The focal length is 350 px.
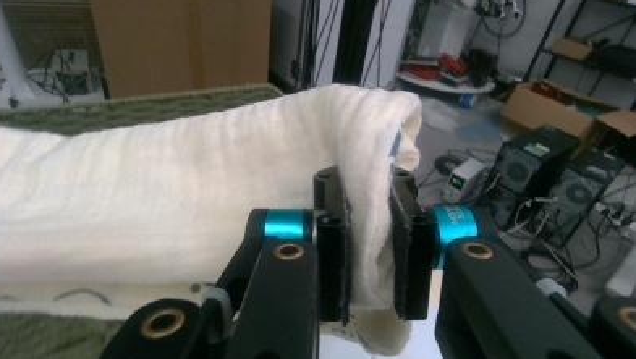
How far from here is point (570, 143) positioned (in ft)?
4.795

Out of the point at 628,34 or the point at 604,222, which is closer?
the point at 604,222

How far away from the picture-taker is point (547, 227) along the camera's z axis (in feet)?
4.714

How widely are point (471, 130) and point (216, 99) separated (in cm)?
223.7

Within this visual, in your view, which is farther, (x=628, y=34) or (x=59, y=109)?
(x=628, y=34)

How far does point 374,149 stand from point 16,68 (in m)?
2.077

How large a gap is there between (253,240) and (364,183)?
0.032m

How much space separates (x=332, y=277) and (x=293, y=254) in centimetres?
1.5

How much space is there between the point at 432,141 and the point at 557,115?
2.509 feet

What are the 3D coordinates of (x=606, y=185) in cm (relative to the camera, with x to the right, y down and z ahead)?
(106.4, 2.1, 126.8)

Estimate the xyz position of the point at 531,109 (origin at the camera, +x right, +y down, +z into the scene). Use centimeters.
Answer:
(136.6, -45.1, 221.5)

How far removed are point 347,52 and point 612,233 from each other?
58.56 inches

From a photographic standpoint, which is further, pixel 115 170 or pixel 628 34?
pixel 628 34

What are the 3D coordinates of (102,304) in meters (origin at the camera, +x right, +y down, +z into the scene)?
(-0.087, 0.051, 0.142)

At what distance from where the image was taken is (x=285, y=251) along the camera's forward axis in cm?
6.8

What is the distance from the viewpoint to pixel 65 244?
13.1 cm

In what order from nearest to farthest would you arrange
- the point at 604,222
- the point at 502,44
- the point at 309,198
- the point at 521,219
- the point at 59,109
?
the point at 309,198 < the point at 59,109 < the point at 521,219 < the point at 604,222 < the point at 502,44

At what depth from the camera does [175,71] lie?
1.639m

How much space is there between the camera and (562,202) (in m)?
1.373

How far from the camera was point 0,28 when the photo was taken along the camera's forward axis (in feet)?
4.737

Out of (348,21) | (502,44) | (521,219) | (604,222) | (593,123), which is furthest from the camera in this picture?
(502,44)

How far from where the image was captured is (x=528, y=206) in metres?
1.427

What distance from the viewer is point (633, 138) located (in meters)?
2.086
